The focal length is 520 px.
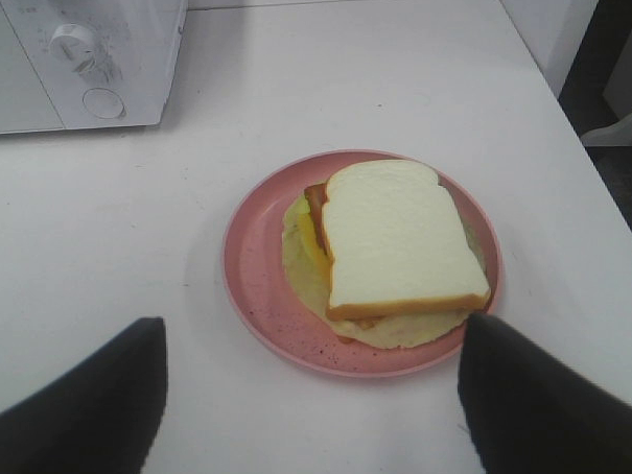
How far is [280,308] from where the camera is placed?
0.398 meters

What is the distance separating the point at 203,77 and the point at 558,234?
0.402 meters

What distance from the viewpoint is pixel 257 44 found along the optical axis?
0.625 m

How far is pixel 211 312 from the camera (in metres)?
0.403

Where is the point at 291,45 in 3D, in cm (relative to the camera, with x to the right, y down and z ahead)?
(-2.9, -23.1, 62.1)

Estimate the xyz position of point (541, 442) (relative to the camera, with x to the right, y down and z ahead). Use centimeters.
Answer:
(3.6, 3.3, 8.7)

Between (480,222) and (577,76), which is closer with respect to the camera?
(480,222)

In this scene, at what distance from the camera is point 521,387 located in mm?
93

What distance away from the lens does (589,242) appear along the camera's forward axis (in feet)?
1.420

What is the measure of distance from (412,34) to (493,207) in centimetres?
27.9

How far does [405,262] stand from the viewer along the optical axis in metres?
0.365

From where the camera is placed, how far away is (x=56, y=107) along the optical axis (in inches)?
19.27

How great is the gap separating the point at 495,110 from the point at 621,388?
294mm

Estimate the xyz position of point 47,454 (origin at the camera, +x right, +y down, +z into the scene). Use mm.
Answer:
(-35, 28, 69)

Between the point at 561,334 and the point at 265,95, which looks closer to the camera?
the point at 561,334

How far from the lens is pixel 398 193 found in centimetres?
40.1

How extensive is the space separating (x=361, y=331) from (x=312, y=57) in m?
0.365

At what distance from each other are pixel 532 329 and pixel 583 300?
50 mm

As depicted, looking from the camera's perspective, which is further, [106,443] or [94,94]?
[94,94]

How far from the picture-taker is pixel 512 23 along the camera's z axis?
0.634 meters

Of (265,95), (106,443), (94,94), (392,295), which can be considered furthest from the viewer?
(265,95)

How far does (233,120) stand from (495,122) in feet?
0.877

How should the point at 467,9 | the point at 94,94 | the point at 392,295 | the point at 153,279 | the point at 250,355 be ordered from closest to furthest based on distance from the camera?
1. the point at 392,295
2. the point at 250,355
3. the point at 153,279
4. the point at 94,94
5. the point at 467,9
